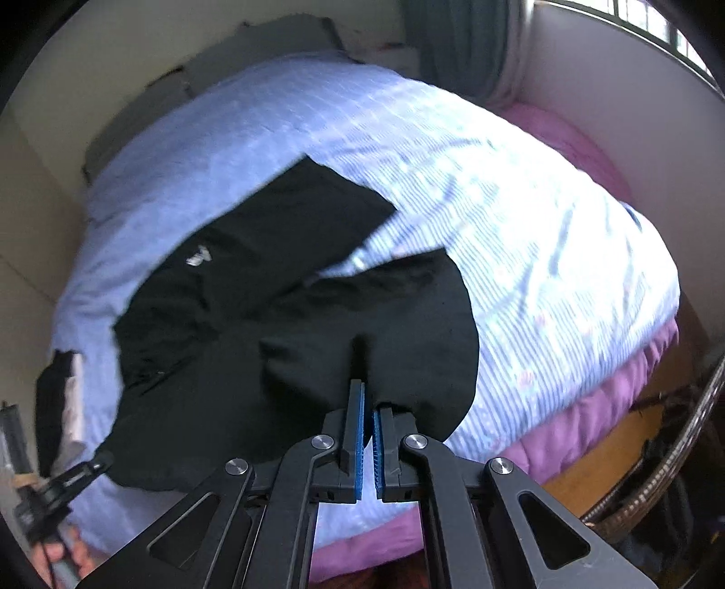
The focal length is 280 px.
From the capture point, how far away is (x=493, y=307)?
0.28 metres

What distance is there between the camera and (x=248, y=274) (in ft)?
1.20

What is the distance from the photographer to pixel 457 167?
15.91 inches

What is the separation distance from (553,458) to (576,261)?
25.0cm

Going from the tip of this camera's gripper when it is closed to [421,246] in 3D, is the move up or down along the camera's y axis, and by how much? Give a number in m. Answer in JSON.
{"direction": "up", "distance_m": 0.119}

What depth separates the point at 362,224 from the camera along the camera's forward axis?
360 mm

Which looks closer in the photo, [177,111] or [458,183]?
[458,183]

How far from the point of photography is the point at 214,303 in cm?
35.4

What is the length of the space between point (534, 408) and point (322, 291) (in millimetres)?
258

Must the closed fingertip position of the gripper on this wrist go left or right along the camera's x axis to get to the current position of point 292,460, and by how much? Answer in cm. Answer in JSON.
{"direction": "left", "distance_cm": 2.2}

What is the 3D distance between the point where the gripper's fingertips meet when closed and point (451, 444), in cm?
15.0

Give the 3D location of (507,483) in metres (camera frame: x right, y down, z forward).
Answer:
(0.037, 0.045, 0.056)

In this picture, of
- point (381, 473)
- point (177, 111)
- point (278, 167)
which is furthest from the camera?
point (177, 111)

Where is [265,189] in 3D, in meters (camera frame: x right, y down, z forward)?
(-0.185, -0.224, 0.455)

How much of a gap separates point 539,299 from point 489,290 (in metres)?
0.06

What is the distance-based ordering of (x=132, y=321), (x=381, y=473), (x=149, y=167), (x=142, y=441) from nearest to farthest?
(x=381, y=473), (x=142, y=441), (x=132, y=321), (x=149, y=167)

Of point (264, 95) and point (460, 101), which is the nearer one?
point (460, 101)

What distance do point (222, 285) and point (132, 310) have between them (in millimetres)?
221

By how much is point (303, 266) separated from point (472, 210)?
0.24 metres

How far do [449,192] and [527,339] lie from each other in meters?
0.24

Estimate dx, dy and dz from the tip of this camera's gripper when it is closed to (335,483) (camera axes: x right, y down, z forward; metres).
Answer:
(-0.009, 0.010, -0.064)

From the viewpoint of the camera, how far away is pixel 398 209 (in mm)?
378

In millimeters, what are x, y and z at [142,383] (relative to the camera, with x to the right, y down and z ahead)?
(-338, 109, 312)

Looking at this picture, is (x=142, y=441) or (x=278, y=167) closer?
(x=142, y=441)

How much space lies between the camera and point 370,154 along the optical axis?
460 millimetres

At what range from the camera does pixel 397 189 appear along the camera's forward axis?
398mm

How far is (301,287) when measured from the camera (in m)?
0.33
